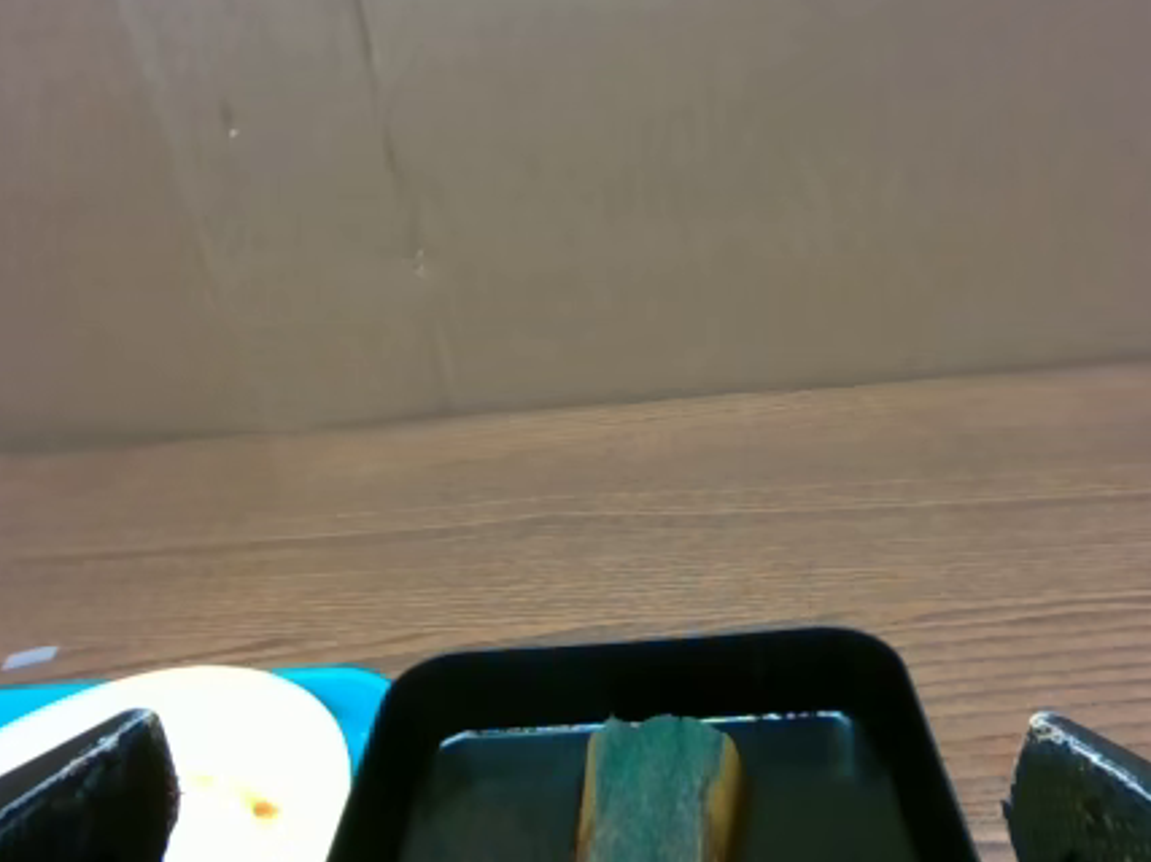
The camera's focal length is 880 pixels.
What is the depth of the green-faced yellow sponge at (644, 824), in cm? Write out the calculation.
Real size ≈ 4.8 cm
Edges: (581, 817), (731, 834)
Size in the image = sqrt((731 - 581)^2 + (834 - 817)^2) = 151 px
Distance = focal length * real size / size in the image = 880 * 4.8 / 151 = 28.0 cm
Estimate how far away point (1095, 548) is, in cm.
41.6
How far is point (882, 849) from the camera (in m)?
0.279
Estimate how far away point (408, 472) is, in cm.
58.6
